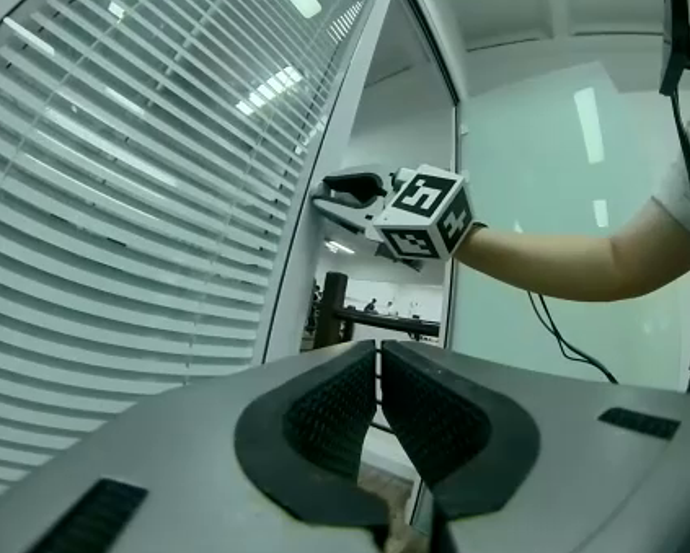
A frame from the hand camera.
what depth is the surface at (296, 349) at
In centimeters, please. 33.2 centimeters
20 centimeters: is the surface at (375, 206) farther than that from the camera? Yes
Depth of the surface at (547, 48) from the viewer? In centimeters, please. 112.8 centimeters
